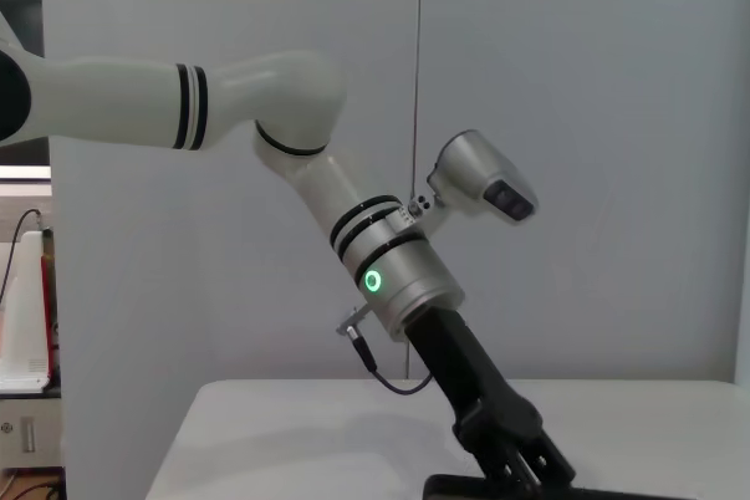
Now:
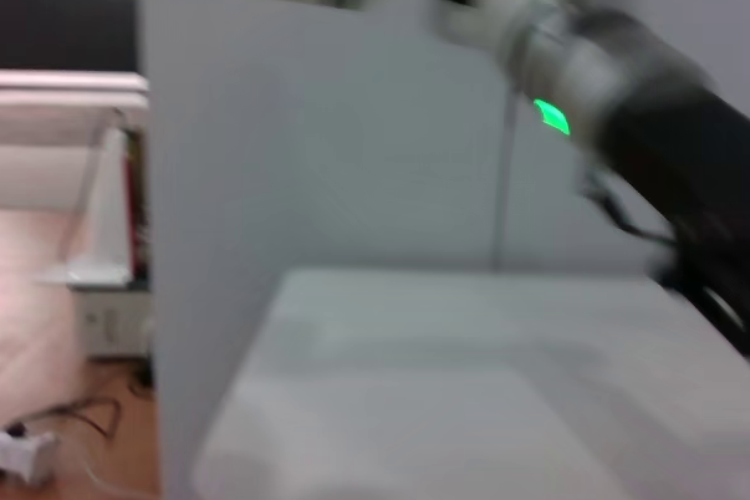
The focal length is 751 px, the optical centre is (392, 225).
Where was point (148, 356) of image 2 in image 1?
[63, 470]
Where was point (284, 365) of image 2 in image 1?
[188, 489]
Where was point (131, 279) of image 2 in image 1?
[48, 385]
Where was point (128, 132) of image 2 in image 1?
[46, 232]
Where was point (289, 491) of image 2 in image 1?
out of view
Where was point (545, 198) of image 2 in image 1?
hidden
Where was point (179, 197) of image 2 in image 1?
[90, 313]
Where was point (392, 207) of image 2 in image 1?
[305, 314]
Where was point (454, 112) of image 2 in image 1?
hidden
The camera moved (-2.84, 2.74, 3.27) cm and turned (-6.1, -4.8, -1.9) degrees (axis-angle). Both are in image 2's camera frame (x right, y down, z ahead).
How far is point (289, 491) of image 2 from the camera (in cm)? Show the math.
Match in image 1: out of view, so can't triangulate
Depth ≈ 42.1 cm
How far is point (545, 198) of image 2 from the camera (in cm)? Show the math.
Match in image 1: hidden, so can't triangulate
Depth ≈ 80.9 cm
